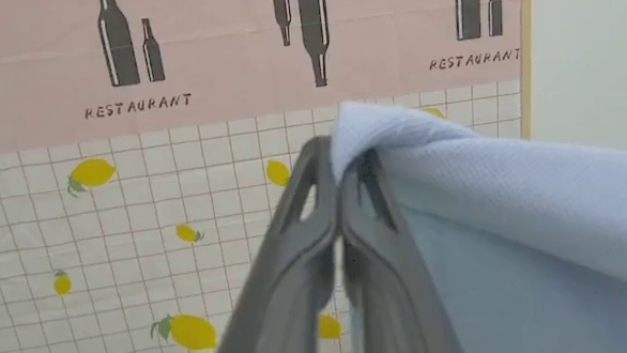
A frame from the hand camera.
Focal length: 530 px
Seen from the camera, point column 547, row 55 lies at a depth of 111 centimeters.
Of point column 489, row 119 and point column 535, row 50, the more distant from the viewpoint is point column 535, row 50.
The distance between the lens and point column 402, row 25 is 86 centimeters.
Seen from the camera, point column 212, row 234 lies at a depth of 95 centimeters.
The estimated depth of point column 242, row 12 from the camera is 81 centimeters.
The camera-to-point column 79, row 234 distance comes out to 92 centimeters.
